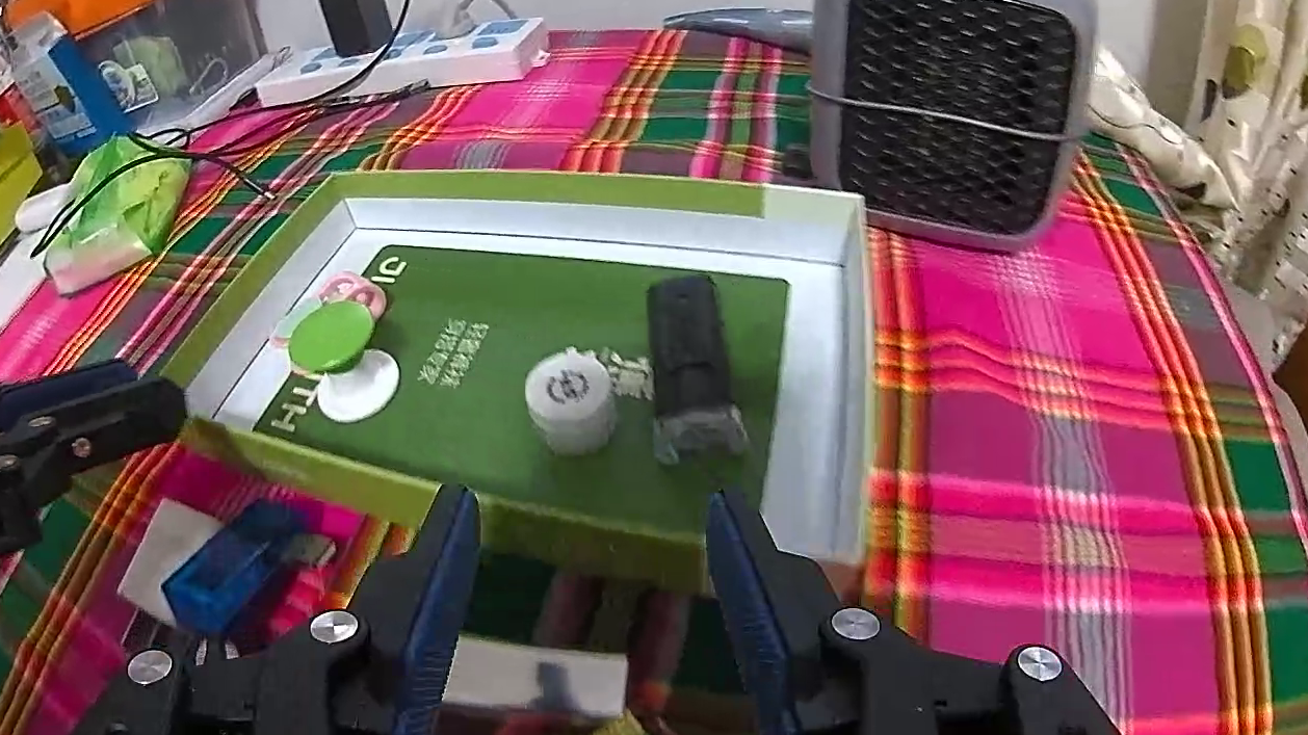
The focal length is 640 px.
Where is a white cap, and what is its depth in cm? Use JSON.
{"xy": [574, 400], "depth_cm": 19.1}
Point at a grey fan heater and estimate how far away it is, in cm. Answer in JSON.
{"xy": [955, 82], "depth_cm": 19.2}
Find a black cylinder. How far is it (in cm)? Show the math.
Position in the image: (689, 361)
Edges: (652, 374), (729, 364)
Size in pixels = √((729 - 652)² + (374 - 364)²) = 78 px
Real size ≈ 2.4 cm
Distance from the camera = focal length × real size / size in pixels = 640 × 2.4 / 78 = 19.7 cm
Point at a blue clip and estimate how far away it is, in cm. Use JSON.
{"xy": [234, 563], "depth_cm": 15.5}
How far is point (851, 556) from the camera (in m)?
0.129
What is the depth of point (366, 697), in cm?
6.8
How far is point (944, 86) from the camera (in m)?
0.197
